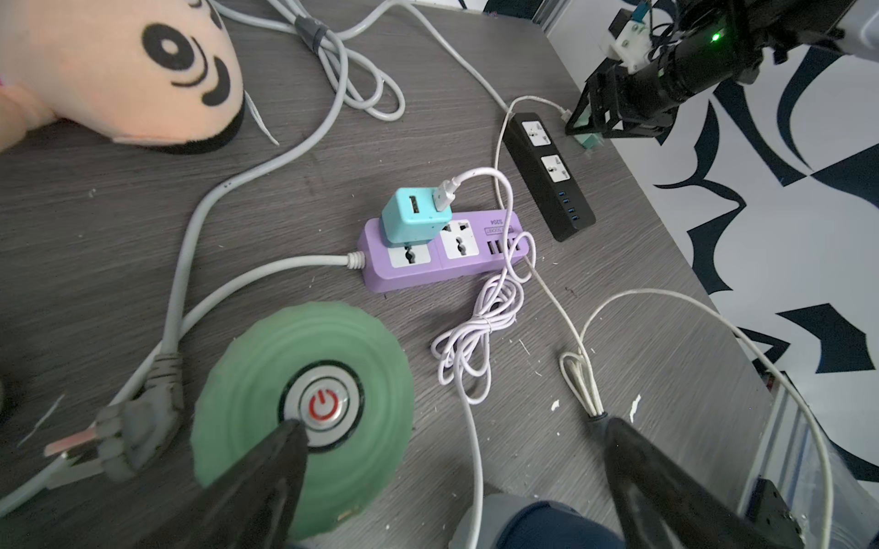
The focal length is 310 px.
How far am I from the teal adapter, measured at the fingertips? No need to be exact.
14 centimeters
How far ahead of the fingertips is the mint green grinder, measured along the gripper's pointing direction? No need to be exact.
2 centimeters
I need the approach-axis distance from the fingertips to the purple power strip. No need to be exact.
16 centimeters
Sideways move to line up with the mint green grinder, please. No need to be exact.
Left by 6 centimeters
